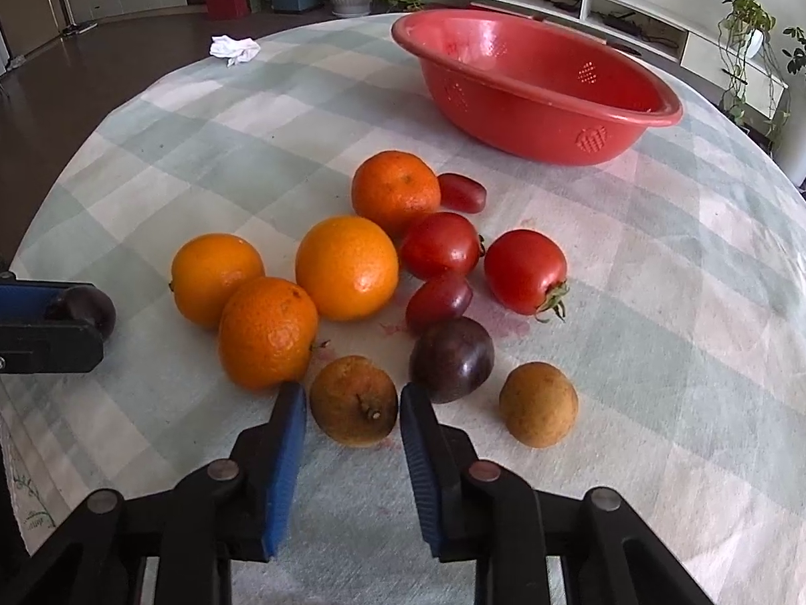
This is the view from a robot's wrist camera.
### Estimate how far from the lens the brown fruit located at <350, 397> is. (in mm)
114 mm

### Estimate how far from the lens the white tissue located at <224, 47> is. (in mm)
328 mm

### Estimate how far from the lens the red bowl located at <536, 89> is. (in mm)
157 mm

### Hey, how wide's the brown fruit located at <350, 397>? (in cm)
2.8 cm

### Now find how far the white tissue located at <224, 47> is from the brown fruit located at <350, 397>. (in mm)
359 mm

